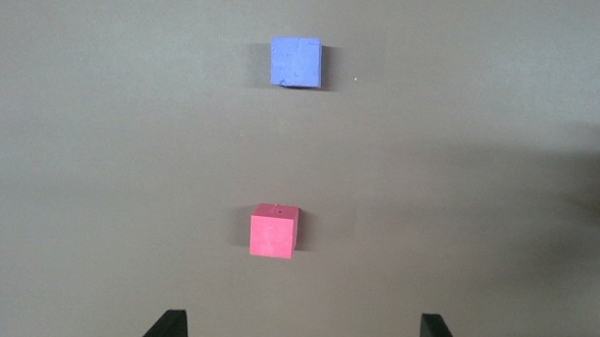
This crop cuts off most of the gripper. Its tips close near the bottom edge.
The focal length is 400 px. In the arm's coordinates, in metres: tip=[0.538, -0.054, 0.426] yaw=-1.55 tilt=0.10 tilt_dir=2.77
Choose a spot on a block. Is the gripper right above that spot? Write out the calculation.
Block: pixel (295, 55)
Going straight down, the gripper lands at: (333, 175)
Gap right in the picture ≈ -0.043 m
Gap up in the picture ≈ 0.165 m
Picture right, in the arm's axes = (cos(yaw), sin(yaw)) = (cos(-1.55), sin(-1.55)) = (0.021, -1.000)
Picture up, in the arm's axes = (-sin(yaw), cos(yaw)) = (1.000, 0.021)
Move = gap right × picture right + gap up × picture up = -0.043 × (0.021, -1.000) + 0.165 × (1.000, 0.021) = (0.164, 0.046) m
Target = tip + move = (0.538, -0.054) + (0.164, 0.046) = (0.702, -0.008) m
Length of the move = √(0.164² + 0.046²) = 0.170 m
Lined up (within 0.02 m)? 0.170 ≥ 0.02, so no
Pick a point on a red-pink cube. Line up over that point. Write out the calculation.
Red-pink cube: pixel (275, 222)
Going straight down, the gripper lands at: (333, 175)
Gap right in the picture ≈ -0.080 m
Gap up in the picture ≈ -0.056 m
Picture right, in the arm's axes = (cos(yaw), sin(yaw)) = (cos(-1.55), sin(-1.55)) = (0.021, -1.000)
Picture up, in the arm's axes = (-sin(yaw), cos(yaw)) = (1.000, 0.021)
Move = gap right × picture right + gap up × picture up = -0.080 × (0.021, -1.000) + (-0.056) × (1.000, 0.021) = (-0.058, 0.079) m
Target = tip + move = (0.538, -0.054) + (-0.058, 0.079) = (0.480, 0.025) m
Length of the move = √((-0.058)² + 0.079²) = 0.098 m
Lined up already (within 0.02 m)? 0.098 ≥ 0.02, so no
